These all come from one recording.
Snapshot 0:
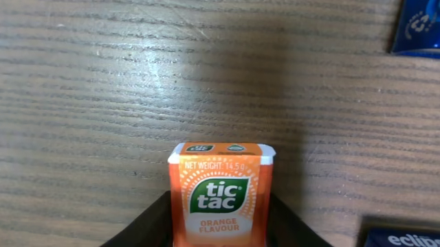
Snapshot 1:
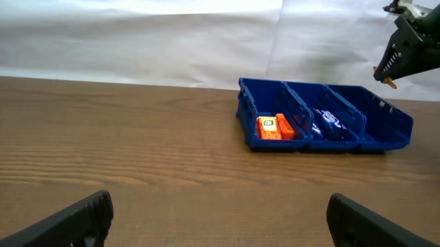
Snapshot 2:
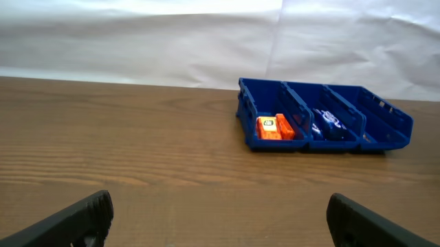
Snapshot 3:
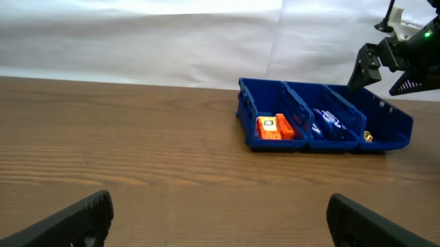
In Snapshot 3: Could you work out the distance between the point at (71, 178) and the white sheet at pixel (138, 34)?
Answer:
36.0 cm.
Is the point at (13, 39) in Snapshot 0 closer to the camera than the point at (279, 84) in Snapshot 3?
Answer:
Yes.
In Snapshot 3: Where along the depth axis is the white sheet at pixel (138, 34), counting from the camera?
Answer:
52.2 cm.
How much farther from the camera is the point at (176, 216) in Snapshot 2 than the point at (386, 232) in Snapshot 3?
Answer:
21.1 cm.
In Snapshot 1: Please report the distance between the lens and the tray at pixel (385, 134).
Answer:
44.0 cm.
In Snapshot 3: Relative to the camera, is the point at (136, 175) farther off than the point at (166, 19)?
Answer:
No.
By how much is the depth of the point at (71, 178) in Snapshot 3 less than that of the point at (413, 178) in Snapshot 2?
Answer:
7.4 cm.
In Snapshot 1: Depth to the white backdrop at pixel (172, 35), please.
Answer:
52.8 cm.
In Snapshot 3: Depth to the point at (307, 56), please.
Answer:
58.4 cm.
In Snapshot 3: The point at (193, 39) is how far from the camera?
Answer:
53.7 cm.
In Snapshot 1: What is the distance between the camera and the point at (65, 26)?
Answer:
50.0 cm.
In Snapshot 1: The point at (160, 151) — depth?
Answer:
37.3 cm.
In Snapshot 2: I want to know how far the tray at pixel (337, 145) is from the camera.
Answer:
39.2 cm.
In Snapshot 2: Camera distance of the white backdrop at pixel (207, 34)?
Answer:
53.3 cm.
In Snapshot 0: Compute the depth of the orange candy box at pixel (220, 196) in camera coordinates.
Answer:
7.8 cm.
